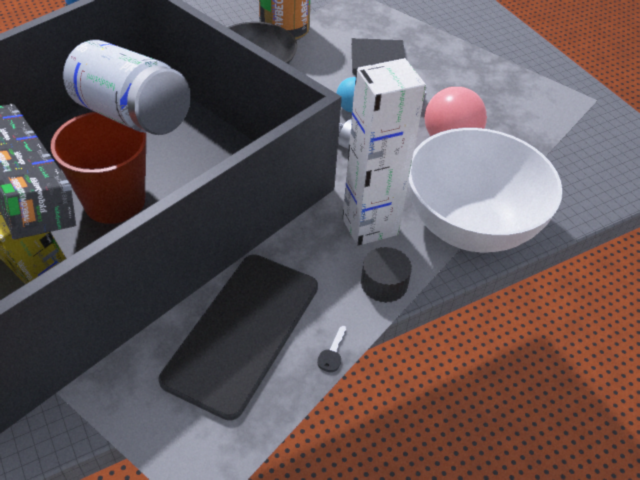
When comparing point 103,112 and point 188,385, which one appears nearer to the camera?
point 188,385

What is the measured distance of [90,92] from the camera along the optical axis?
0.630 metres

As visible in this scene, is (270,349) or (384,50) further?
(384,50)

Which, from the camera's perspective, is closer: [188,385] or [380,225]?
[188,385]

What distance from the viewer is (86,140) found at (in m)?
0.689

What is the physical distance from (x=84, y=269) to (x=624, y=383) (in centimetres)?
130.4

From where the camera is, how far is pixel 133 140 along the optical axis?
0.689 meters

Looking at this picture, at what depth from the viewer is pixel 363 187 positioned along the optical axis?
24.92 inches

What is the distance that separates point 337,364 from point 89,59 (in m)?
0.347

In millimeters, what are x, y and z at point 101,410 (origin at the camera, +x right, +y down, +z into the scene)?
(-174, 136, 566)

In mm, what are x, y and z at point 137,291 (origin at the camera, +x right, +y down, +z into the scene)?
(-150, 42, 581)

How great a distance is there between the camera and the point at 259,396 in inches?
22.82

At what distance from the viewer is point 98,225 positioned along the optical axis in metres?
0.692

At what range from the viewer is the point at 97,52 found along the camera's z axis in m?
0.636

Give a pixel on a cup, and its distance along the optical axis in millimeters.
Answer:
[102,151], 704 millimeters

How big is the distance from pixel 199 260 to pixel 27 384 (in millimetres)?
171

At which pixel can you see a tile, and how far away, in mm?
(375, 52), 895 mm

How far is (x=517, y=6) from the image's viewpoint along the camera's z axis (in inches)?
97.87
